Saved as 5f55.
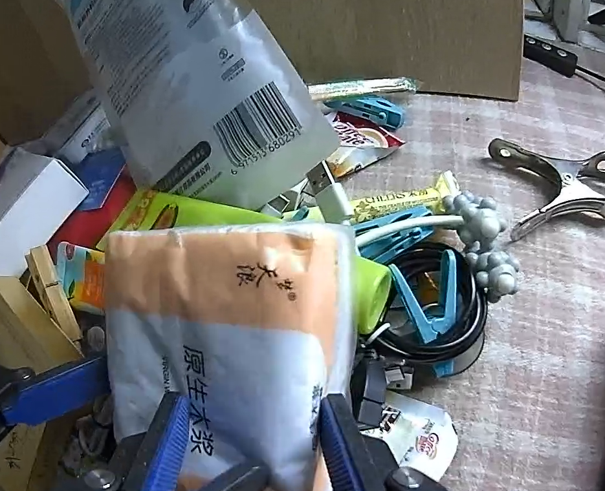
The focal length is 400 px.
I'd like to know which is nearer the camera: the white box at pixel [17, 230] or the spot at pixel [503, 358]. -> The spot at pixel [503, 358]
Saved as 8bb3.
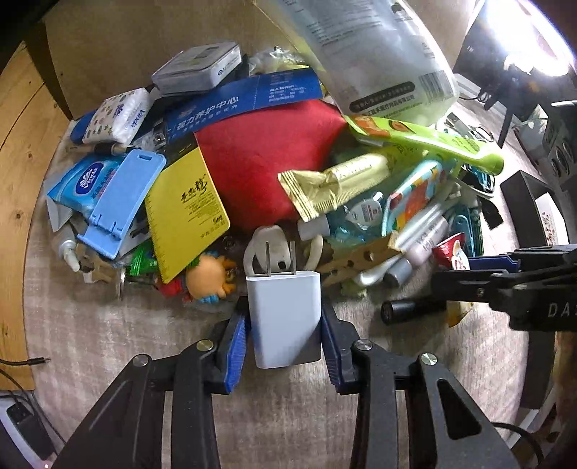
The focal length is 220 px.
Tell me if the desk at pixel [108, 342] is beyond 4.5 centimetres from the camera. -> Yep
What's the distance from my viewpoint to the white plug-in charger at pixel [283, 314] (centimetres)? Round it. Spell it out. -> Ten centimetres
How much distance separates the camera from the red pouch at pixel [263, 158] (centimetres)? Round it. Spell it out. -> Eleven centimetres
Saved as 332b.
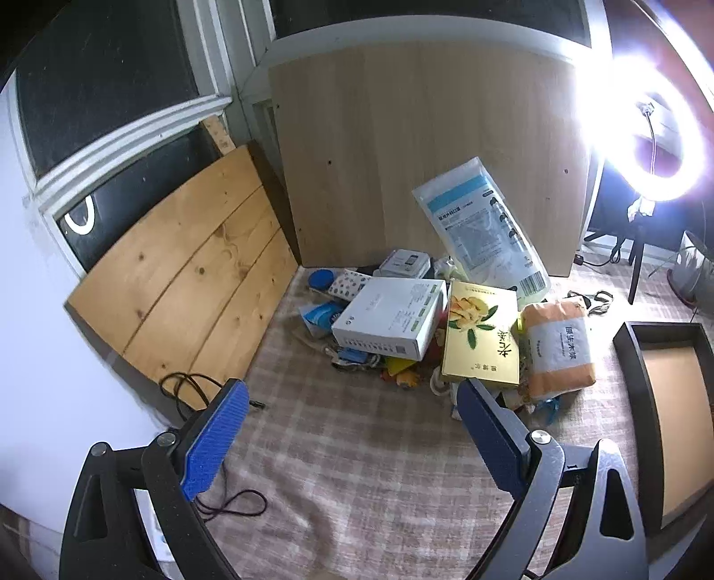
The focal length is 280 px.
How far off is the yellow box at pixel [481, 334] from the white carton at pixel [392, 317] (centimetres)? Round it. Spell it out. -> Ten centimetres
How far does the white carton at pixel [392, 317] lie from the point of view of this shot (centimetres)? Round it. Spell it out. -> Thirty-two centimetres
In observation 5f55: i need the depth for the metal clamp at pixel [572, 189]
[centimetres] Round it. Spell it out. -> Eighteen centimetres
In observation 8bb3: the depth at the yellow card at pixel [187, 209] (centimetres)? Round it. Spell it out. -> Eleven centimetres
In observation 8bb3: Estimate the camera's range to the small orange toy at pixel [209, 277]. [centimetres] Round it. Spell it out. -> Eleven centimetres
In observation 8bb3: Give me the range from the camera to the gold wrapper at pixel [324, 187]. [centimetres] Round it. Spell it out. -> Ten centimetres
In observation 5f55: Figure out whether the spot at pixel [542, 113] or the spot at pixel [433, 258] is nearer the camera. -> The spot at pixel [433, 258]
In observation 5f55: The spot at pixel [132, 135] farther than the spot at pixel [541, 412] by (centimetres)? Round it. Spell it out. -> Five centimetres
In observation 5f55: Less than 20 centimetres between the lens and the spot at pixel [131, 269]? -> Yep
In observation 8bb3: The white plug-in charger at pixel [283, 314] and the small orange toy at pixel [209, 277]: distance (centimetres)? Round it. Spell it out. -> Four centimetres
